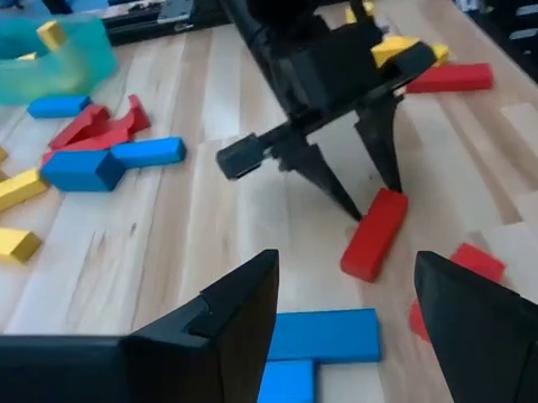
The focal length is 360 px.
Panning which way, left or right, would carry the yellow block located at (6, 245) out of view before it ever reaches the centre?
right

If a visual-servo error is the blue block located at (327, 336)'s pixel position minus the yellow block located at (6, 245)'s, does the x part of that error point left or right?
right

